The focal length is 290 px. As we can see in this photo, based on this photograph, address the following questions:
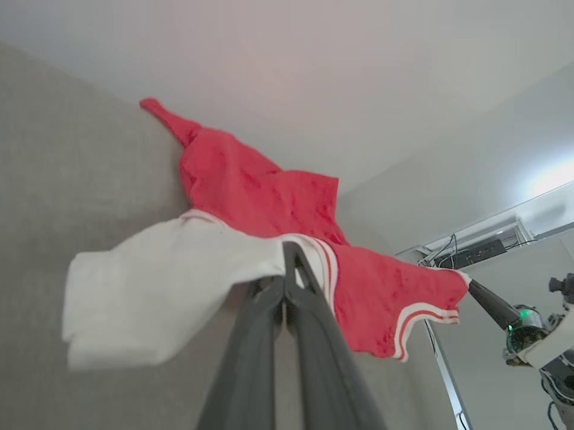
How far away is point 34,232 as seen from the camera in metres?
0.185

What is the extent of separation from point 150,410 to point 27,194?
0.544 feet

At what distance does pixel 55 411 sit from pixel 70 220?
0.119 meters

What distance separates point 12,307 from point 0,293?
1.1 centimetres

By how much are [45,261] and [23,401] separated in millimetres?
79

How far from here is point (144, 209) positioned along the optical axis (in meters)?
0.254

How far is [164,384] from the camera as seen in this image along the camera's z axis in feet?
0.646

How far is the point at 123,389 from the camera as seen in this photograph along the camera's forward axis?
180 mm

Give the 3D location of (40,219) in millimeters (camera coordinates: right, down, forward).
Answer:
(-166, 3, 192)

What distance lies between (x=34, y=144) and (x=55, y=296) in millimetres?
120

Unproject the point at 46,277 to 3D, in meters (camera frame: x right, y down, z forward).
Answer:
(-0.150, 0.039, 0.179)

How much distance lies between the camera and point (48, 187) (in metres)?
0.205

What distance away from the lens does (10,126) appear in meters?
0.207

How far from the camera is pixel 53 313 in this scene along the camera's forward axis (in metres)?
0.173

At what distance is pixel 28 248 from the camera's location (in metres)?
0.179

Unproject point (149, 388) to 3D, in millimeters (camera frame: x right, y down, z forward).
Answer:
(-89, 113, 190)

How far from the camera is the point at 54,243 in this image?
0.191 meters

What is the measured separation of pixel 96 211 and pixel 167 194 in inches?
2.76
